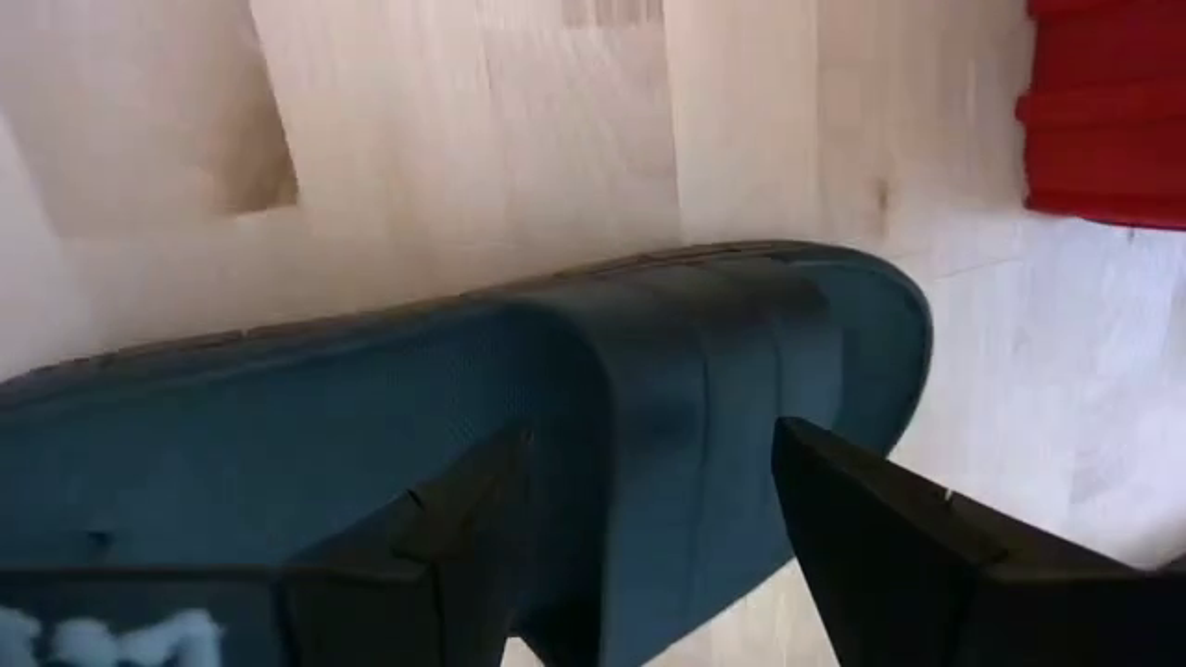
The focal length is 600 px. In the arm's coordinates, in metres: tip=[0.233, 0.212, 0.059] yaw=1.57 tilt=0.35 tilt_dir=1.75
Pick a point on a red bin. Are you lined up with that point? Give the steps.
Red bin: pixel (1101, 108)
Where the gripper would land: (549, 330)
Error right in the picture ~ 0.172 m
Error up in the picture ~ 0.063 m
Picture right, in the arm's axes = (cos(yaw), sin(yaw)) = (cos(1.57), sin(1.57)) = (0.001, 1.000)
Picture up, in the arm's axes = (-sin(yaw), cos(yaw)) = (-1.000, 0.001)
Move = error right * picture right + error up * picture up = 0.172 * (0.001, 1.000) + 0.063 * (-1.000, 0.001) = (-0.063, 0.172) m
Target = tip + move = (0.233, 0.212) + (-0.063, 0.172) = (0.170, 0.384) m
Length of the move = sqrt((-0.063)**2 + 0.172**2) = 0.183 m
Lined up (within 0.02 m)? 0.183 >= 0.02, so no
